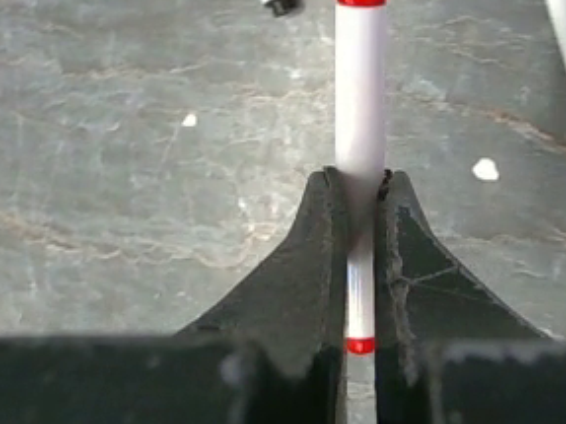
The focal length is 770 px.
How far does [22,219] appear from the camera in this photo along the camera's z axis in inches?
11.44

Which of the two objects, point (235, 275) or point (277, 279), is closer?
point (277, 279)

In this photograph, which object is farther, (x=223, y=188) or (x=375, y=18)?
(x=223, y=188)

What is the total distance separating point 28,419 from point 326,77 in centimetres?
20.8

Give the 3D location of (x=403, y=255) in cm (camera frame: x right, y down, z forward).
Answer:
(1.6, 0.6, 10.2)

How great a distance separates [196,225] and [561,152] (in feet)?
0.396

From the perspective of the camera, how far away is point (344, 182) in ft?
0.450

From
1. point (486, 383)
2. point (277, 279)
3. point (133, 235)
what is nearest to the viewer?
point (486, 383)

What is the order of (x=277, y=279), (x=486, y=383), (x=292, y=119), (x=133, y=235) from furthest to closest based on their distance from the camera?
(x=133, y=235), (x=292, y=119), (x=277, y=279), (x=486, y=383)

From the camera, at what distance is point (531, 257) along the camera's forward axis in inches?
8.78

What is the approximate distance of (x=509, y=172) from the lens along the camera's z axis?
22.1cm

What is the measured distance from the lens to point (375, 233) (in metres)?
0.111

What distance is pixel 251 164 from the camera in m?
0.252

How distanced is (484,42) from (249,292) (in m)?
0.150

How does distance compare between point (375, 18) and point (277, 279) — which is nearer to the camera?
point (277, 279)

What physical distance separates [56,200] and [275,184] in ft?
0.275

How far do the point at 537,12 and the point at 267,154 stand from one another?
9.5 centimetres

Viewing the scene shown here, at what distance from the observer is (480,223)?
0.227 meters

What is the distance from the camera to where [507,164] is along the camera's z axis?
0.220 metres

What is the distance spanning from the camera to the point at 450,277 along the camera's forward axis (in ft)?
0.311

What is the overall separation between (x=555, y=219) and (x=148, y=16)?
14.5cm

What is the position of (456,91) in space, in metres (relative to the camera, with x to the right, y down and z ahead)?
(0.051, -0.035, 0.222)

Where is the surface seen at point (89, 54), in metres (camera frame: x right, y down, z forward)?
(-0.065, -0.054, 0.267)
